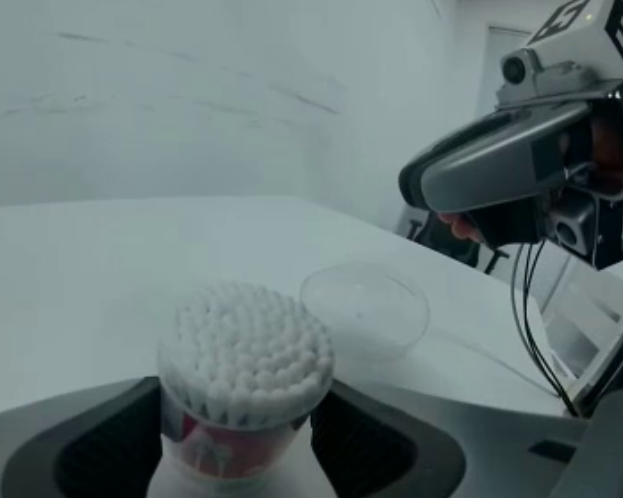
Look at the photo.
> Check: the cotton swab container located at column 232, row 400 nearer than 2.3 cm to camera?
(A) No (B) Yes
(A) No
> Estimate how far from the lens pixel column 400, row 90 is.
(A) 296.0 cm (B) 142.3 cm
(B) 142.3 cm
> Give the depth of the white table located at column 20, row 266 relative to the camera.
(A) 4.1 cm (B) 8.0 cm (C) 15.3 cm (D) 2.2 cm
(C) 15.3 cm
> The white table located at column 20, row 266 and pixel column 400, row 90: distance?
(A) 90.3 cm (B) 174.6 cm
(B) 174.6 cm
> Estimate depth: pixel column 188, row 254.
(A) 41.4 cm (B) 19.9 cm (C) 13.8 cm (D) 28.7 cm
(D) 28.7 cm
